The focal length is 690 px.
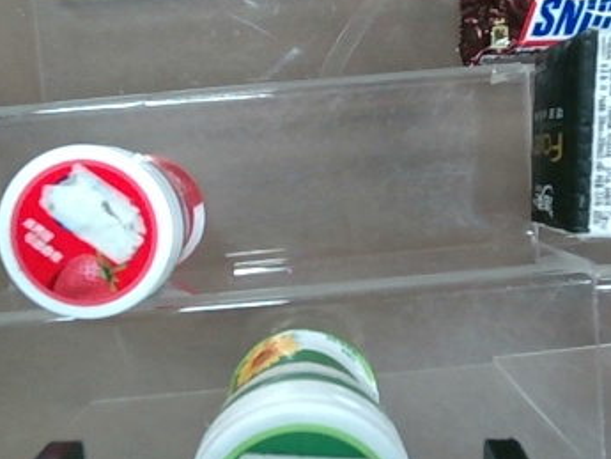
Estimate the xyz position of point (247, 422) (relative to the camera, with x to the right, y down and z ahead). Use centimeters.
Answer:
(-1.3, 4.3, 15.3)

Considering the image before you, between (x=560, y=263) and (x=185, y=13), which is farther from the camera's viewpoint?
(x=185, y=13)

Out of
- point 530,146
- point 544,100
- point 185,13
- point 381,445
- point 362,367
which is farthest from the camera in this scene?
point 185,13

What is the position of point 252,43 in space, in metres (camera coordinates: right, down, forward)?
(-0.029, -0.103, 0.377)

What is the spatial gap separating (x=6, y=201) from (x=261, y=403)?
10.8cm

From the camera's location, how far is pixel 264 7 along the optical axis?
37.5 cm

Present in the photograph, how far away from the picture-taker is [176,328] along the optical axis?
24.1 centimetres

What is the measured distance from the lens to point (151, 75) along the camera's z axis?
37.8 cm

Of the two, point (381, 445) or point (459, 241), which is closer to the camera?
point (381, 445)

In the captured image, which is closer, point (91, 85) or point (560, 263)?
point (560, 263)

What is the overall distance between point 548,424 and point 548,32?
0.625 feet

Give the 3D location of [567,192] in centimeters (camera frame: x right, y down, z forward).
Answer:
(9.8, -1.4, 25.1)

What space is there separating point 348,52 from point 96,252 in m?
0.215

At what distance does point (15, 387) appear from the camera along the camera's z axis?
23.8 centimetres

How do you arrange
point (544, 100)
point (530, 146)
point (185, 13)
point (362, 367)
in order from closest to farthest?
point (362, 367) → point (544, 100) → point (530, 146) → point (185, 13)

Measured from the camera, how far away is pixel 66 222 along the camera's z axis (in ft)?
0.692

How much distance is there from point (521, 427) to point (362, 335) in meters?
0.068

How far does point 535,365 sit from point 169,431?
0.133 metres

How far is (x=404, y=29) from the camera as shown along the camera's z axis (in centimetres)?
37.6

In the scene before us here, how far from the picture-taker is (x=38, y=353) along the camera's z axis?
0.778 feet

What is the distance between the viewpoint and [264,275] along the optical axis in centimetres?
30.4

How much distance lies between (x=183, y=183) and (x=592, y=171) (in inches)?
6.11

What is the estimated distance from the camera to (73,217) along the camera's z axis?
0.692ft
